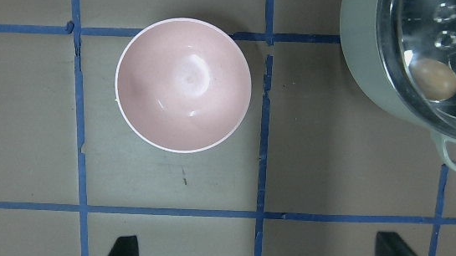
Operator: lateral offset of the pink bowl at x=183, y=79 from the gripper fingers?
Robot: 6.3 cm to the left.
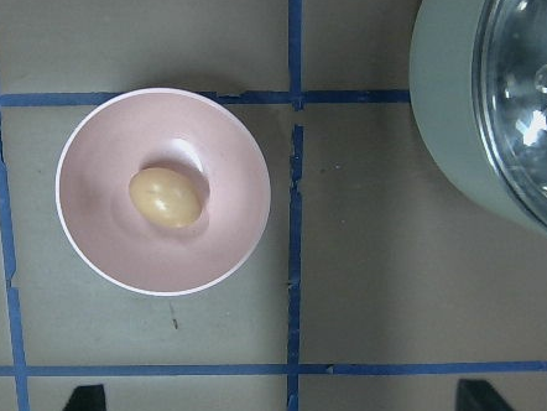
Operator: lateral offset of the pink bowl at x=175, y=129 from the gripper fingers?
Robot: 5.7 cm to the left.
